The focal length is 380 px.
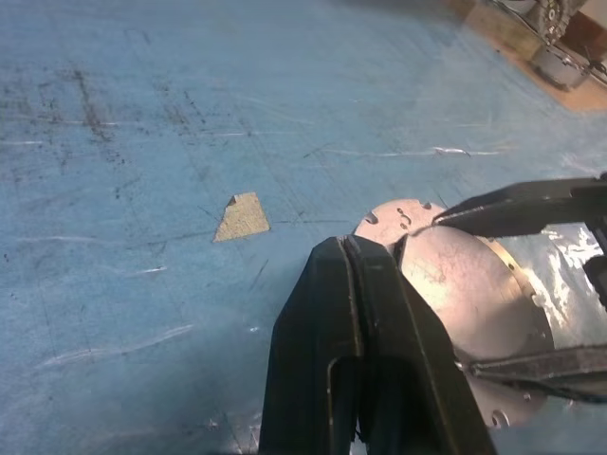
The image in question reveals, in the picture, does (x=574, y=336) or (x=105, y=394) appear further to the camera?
(x=574, y=336)

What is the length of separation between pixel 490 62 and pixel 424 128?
0.34m

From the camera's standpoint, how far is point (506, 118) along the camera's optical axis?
1.378ft

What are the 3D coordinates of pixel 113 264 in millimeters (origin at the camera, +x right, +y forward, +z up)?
(-72, 142, -13)

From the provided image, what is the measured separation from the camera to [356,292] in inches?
2.87

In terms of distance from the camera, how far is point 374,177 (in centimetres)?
24.4

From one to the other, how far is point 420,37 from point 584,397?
490mm

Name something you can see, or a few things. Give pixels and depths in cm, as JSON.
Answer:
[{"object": "small tan scrap", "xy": [242, 216], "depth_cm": 18.1}]

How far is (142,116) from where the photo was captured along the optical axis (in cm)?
19.9

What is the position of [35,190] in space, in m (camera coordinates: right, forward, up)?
(-0.108, 0.149, 0.016)

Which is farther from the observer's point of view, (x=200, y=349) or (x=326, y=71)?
(x=326, y=71)

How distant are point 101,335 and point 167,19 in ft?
0.80

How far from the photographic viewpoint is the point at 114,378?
118 mm

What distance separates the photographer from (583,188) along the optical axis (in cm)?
14.6

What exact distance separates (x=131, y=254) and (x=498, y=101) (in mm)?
454

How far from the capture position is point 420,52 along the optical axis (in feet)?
1.48

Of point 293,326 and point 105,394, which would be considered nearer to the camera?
point 293,326

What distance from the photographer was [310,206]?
20.4 centimetres
